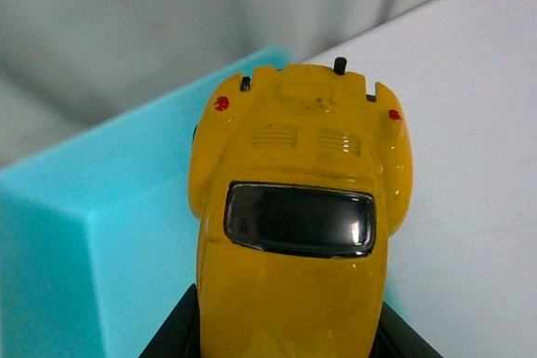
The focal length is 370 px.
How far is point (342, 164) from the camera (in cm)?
6.8
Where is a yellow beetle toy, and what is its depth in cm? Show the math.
Location: (298, 250)
Edge pixels: (199, 238), (387, 238)
Span in pixels = 387 - 199 = 188 px
Actual span: about 3.5 cm
Depth = focal length * actual span / span in pixels = 370 * 3.5 / 188 = 6.9 cm
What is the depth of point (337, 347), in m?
0.069
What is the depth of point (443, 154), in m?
0.296
